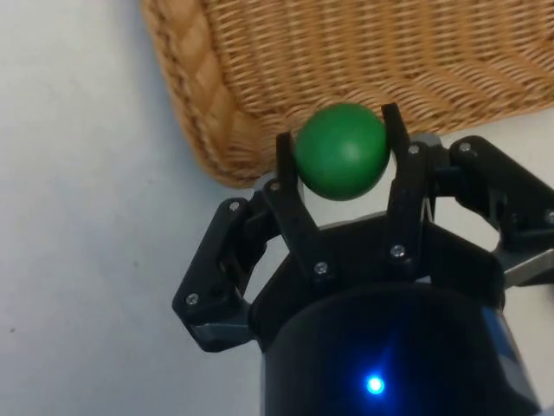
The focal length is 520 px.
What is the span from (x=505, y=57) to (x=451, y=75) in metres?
0.04

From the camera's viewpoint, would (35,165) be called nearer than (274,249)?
Yes

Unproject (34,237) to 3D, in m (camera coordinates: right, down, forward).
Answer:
(-0.178, 0.015, 0.387)

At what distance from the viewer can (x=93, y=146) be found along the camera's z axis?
0.36 m

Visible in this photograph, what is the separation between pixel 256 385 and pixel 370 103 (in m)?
0.27

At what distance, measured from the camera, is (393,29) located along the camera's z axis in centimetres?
35.2

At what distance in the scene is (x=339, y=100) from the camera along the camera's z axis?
36.3cm

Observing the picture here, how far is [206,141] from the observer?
309 millimetres

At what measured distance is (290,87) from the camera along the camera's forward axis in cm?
35.7

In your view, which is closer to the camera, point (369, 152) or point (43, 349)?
point (369, 152)

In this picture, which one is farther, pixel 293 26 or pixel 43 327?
pixel 43 327

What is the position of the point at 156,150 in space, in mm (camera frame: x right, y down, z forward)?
(-86, -47, 371)

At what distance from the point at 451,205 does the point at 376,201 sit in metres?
0.07

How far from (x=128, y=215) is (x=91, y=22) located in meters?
0.13

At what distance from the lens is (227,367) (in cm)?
46.3

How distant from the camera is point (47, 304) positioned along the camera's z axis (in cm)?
41.2

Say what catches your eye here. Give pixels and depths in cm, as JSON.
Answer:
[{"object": "woven basket", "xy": [363, 64], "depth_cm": 35.8}, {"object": "green ball", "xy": [342, 162], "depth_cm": 19.4}]

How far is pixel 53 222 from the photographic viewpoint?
0.38 metres
